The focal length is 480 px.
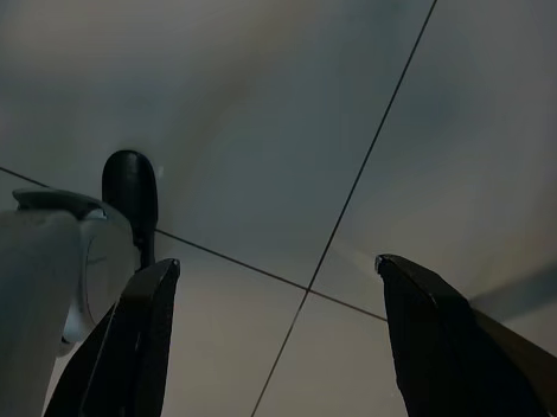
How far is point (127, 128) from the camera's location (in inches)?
23.59

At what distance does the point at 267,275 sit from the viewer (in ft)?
2.18

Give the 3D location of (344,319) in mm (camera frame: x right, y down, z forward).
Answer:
(91, 155, 689)

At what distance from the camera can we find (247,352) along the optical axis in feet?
2.21

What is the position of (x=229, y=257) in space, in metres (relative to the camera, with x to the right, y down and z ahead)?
(-0.067, 0.066, 0.654)

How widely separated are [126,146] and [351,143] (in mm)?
296

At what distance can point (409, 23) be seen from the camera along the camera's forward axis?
25.22 inches

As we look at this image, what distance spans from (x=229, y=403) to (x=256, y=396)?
40mm

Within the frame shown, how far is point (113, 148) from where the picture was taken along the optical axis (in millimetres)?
601

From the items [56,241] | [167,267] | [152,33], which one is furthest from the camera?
[152,33]

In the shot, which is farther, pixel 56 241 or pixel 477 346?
pixel 56 241

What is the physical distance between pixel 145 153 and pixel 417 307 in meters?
0.56

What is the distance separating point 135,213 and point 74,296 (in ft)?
1.17

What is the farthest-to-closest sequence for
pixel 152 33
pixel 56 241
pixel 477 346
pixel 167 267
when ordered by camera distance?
pixel 152 33 → pixel 56 241 → pixel 167 267 → pixel 477 346

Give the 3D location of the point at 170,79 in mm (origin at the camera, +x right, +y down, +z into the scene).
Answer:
(-137, -162, 595)

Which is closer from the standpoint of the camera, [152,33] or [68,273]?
[68,273]

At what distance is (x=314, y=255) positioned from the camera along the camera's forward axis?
2.192ft

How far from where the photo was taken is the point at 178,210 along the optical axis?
0.63m

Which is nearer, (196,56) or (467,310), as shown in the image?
(467,310)

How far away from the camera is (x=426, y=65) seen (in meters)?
0.65

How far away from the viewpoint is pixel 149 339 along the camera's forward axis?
0.264 ft

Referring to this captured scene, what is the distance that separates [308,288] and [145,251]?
9.05 inches

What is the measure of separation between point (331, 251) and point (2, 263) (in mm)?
523
